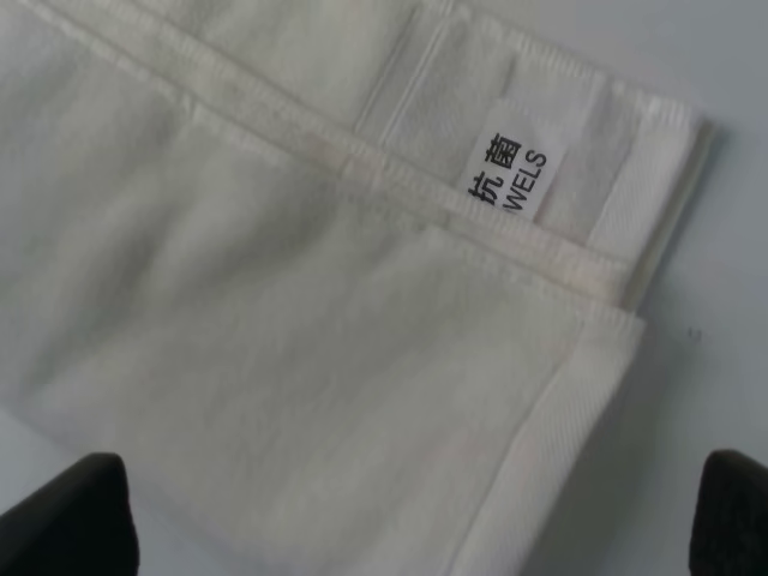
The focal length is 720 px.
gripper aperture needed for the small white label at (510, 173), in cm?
Looks like 2.9cm.
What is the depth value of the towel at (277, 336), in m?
Around 0.258m.
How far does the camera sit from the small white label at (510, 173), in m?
The camera is 0.253m from the small white label at (510, 173).
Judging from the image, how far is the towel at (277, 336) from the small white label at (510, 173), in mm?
Just about 100mm.
